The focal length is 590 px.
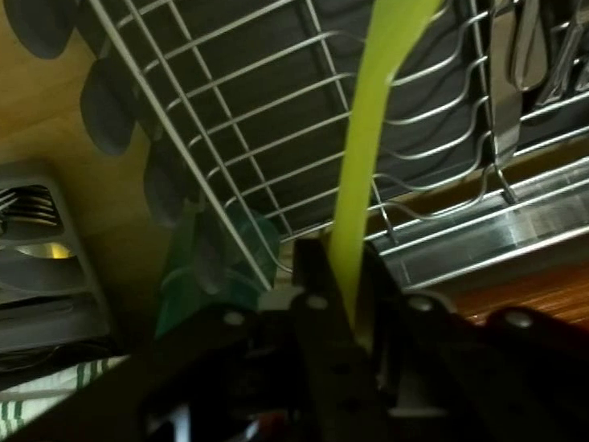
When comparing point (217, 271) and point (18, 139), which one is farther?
point (18, 139)

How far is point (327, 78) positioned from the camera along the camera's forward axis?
0.38 metres

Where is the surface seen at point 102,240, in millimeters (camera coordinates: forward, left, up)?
(507, 171, -18)

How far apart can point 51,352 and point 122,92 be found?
13.50 inches

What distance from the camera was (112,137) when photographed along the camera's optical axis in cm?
28.0

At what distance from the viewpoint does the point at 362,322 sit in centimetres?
14.9

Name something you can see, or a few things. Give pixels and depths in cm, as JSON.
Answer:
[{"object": "yellow-green spoon", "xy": [389, 62], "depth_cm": 14.1}]

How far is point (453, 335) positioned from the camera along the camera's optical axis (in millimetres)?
117

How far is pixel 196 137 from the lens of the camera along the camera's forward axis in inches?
15.19

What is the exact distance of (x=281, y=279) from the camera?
44.8 cm

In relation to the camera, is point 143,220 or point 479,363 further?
point 143,220

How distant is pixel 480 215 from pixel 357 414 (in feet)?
1.29

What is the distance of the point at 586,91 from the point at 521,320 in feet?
1.18

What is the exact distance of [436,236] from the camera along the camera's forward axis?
45.9 cm

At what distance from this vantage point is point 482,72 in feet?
1.32

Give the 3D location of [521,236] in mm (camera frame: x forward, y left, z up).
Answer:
(440, -159, -11)

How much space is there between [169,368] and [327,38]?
0.30m

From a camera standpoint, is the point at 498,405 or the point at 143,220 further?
the point at 143,220
